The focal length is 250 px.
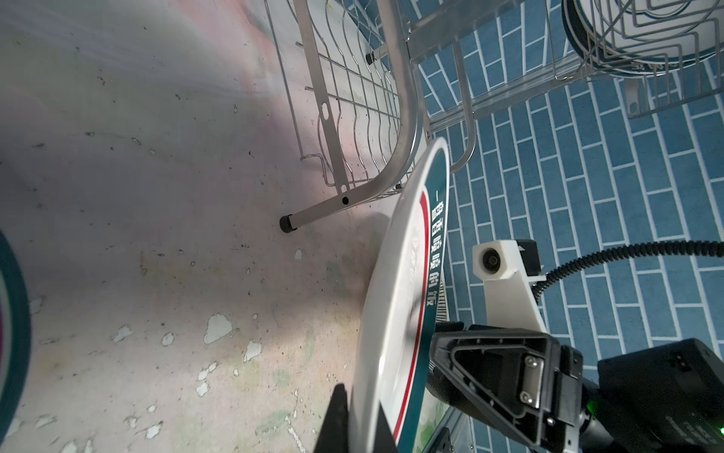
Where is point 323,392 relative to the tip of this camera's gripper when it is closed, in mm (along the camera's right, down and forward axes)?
(-31, 94, 166)

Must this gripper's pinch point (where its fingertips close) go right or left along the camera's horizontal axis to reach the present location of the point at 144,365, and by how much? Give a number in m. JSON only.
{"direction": "left", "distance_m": 0.122}

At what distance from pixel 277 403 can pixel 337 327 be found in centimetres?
9.6

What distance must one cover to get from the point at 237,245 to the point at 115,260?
0.074 m

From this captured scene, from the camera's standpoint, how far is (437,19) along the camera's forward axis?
139 mm

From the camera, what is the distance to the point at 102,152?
0.475 ft

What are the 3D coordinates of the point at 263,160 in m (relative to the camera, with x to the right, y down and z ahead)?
(-0.084, -0.071, 0.237)

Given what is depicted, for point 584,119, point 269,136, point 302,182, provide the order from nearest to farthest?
point 269,136 → point 302,182 → point 584,119

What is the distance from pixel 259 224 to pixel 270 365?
113 mm

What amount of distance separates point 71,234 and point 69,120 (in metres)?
0.058

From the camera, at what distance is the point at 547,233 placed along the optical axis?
623mm

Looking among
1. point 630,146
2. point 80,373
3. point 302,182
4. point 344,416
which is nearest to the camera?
point 344,416

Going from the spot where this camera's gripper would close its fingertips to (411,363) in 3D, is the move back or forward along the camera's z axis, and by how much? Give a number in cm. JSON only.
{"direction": "forward", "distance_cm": 7.9}

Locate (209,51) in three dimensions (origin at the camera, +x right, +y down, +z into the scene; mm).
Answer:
(-118, -146, 207)

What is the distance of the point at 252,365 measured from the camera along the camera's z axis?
202mm

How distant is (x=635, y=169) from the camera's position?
1.780 ft

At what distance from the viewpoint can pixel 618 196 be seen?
0.555m

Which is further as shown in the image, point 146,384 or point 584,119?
point 584,119

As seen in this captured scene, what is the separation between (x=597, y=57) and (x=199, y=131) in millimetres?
402

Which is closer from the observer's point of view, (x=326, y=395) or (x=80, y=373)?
(x=80, y=373)

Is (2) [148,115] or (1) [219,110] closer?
(2) [148,115]

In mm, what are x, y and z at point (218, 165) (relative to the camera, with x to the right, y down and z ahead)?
(-107, -57, 200)

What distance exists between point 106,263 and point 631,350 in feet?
2.786

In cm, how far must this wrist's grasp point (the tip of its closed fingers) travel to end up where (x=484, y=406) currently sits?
11.1

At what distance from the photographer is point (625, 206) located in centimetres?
54.8

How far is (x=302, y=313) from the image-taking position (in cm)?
25.2

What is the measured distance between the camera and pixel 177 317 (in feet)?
0.539
